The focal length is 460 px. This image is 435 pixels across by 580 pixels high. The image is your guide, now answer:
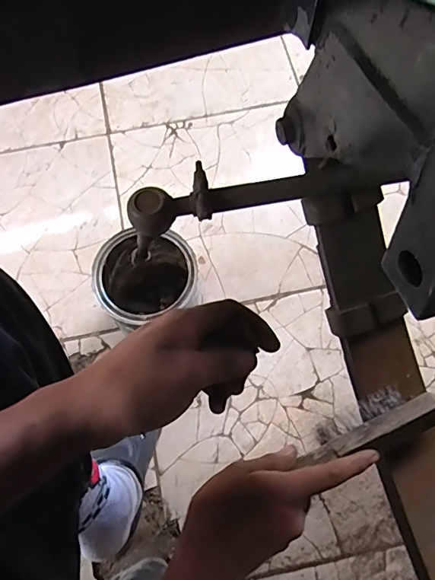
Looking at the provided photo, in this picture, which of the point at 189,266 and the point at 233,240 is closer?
the point at 189,266

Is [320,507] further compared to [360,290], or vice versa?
[320,507]

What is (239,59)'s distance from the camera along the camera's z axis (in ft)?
3.102

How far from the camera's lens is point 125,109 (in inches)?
37.39

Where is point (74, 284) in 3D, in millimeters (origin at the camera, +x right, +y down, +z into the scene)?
(-254, -10, 816)

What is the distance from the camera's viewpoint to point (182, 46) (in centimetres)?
33.5

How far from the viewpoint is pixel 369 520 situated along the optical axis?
673mm

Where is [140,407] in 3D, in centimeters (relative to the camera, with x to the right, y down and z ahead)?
(-4.4, 6.8, 26.5)

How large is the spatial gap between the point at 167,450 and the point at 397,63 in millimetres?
620

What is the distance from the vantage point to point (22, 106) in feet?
3.040

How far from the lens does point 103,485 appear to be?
56.5cm

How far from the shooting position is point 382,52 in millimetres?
252

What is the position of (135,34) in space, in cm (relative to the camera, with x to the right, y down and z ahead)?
(-5.5, -17.3, 31.2)

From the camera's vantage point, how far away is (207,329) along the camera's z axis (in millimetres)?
306

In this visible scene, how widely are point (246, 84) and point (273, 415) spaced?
2.168 ft

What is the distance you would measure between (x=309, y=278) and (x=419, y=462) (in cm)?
41.1

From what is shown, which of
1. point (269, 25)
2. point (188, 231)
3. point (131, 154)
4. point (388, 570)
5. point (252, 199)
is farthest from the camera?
point (131, 154)

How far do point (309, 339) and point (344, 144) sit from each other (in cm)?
48.0

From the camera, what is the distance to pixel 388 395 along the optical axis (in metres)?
0.448

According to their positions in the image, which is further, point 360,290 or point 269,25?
point 360,290

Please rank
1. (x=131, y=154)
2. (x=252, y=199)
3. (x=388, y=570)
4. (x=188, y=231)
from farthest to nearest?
(x=131, y=154) > (x=188, y=231) > (x=388, y=570) > (x=252, y=199)

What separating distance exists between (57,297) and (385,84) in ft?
2.219

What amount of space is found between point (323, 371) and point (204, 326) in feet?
1.617
